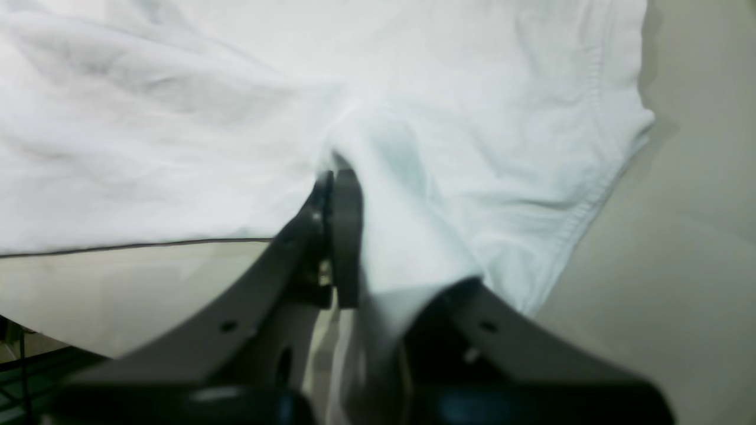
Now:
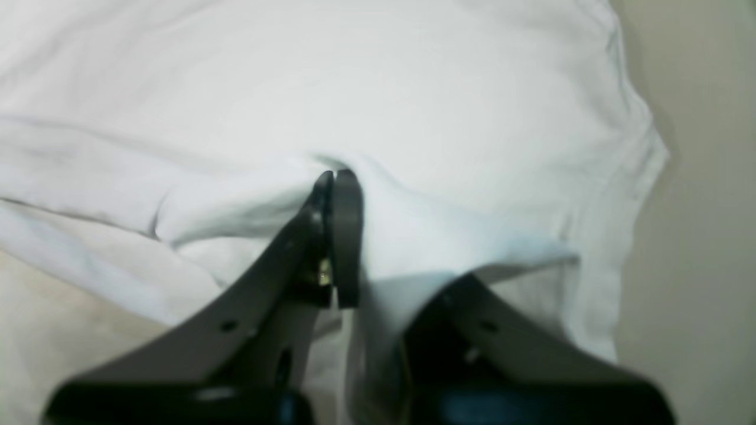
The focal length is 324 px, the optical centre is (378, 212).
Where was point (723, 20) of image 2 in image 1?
out of view
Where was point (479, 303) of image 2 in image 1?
on the gripper
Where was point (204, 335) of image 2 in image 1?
on the gripper
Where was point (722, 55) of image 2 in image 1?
out of view
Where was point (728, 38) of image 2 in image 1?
out of view
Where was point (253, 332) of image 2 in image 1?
on the gripper
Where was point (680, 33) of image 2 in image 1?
out of view
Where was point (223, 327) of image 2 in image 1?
on the gripper
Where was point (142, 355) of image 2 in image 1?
on the gripper
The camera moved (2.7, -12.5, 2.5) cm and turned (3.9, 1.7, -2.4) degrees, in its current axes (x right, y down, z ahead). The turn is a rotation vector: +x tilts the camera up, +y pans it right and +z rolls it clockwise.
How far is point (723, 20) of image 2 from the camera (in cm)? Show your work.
In image 1: out of view, so can't triangulate
Depth: about 22.0 cm
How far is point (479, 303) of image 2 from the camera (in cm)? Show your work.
In image 1: it moves with the camera, so can't triangulate
Depth: about 7.2 cm
